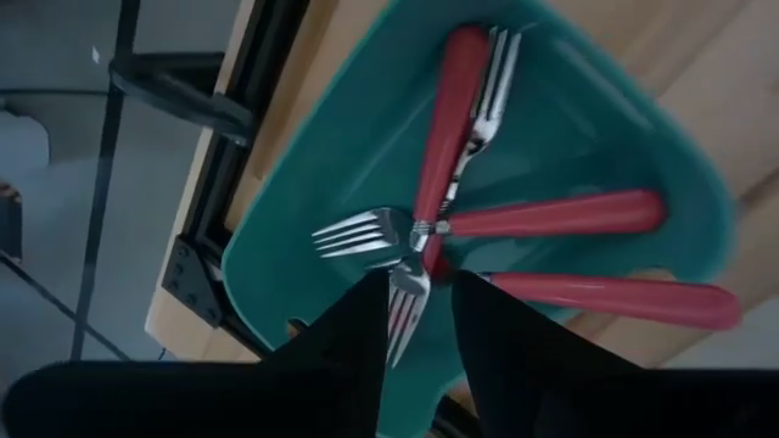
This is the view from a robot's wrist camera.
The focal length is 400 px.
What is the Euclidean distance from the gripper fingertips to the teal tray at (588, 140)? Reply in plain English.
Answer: About 0.138 m from the teal tray.
